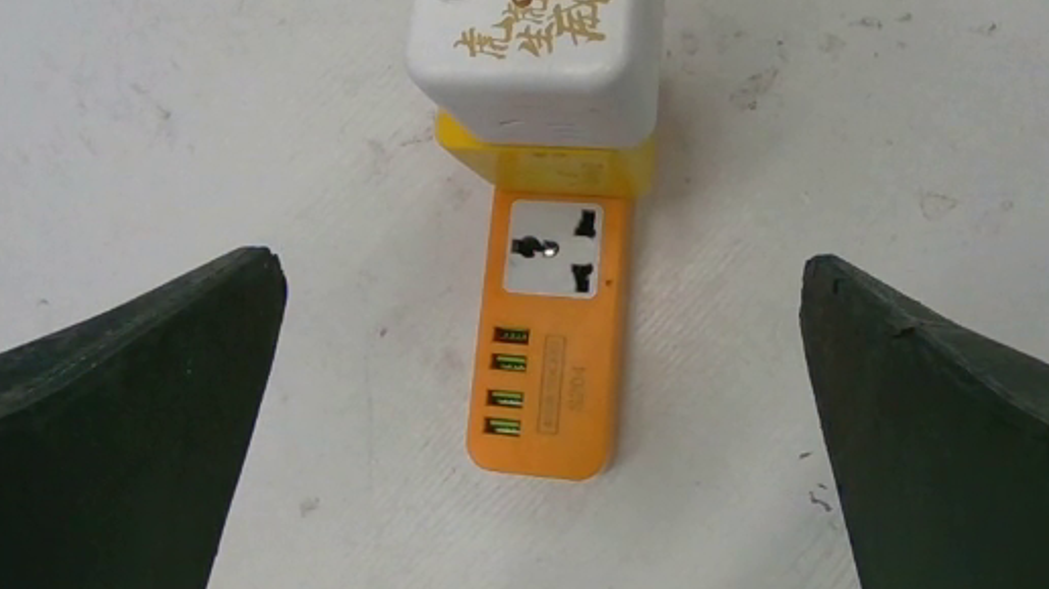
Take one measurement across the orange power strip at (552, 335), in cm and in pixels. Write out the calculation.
True size ≈ 5.0 cm
Opposite edges: (481, 329), (621, 341)
Size in the image = √((621 - 481)² + (341 - 329)²) = 141 px
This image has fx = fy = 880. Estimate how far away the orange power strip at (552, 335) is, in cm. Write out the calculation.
Depth = focal length × true size / size in the image = 880 × 5.0 / 141 = 31.2 cm
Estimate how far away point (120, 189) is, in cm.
38.9
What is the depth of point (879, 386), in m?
0.11
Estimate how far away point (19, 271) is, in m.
0.39
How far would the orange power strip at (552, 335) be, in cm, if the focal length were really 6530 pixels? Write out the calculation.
Depth = focal length × true size / size in the image = 6530 × 5.0 / 141 = 231.6 cm
